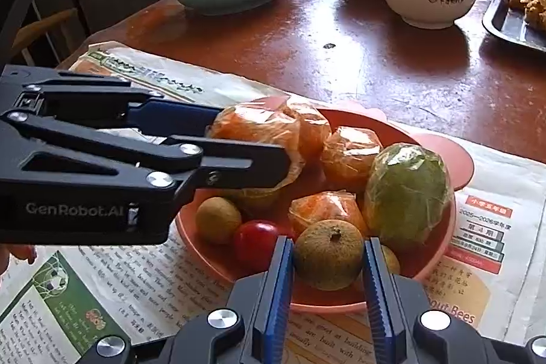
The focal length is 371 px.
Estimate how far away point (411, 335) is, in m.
0.075
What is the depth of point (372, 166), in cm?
19.5
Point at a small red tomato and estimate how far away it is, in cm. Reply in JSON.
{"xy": [256, 243], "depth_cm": 17.6}
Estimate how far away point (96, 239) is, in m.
0.083
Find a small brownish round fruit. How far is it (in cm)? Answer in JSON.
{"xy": [328, 254], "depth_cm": 11.5}
